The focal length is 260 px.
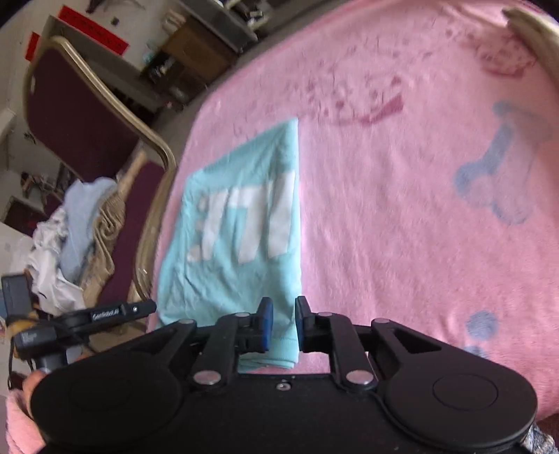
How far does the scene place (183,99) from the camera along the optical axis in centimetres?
211.2

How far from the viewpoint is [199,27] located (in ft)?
4.981

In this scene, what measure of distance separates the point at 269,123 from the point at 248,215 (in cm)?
15.4

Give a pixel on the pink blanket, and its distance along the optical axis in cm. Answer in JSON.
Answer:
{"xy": [401, 195], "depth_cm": 17.9}

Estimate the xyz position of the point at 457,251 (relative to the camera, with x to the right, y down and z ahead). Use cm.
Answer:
(11.0, 0.6, 13.9)

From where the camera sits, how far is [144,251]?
0.381 m

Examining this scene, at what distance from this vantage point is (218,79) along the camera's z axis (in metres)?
1.907

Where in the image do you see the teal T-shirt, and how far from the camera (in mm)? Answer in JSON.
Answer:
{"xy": [241, 223], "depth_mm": 256}

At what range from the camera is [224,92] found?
1.677ft

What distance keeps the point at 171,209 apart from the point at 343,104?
319mm

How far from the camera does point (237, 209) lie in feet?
0.887

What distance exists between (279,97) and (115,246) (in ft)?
1.174

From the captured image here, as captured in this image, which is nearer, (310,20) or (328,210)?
(328,210)

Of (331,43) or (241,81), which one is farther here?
(241,81)

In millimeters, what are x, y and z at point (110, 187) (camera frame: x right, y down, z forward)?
(-339, -105, 415)

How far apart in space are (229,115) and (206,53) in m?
1.904

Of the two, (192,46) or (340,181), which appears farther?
(192,46)

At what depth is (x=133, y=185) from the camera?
17.79 inches

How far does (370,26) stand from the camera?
0.290 meters
